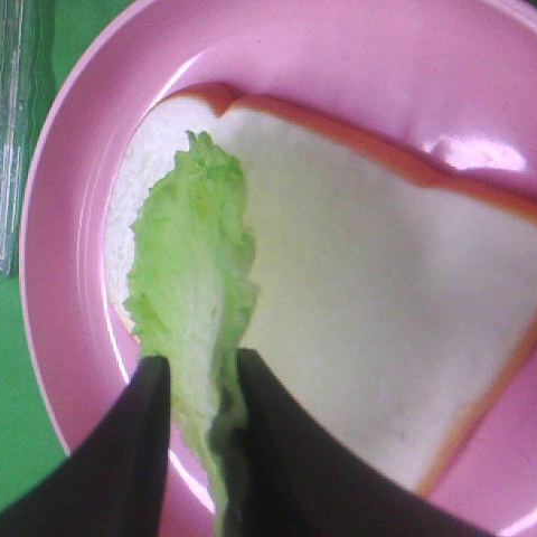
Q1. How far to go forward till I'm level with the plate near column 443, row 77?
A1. Roughly 4.9 cm.

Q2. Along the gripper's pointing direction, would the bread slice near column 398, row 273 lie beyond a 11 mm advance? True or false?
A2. True.

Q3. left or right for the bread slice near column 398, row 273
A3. Right.

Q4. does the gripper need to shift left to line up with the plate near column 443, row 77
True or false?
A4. False.

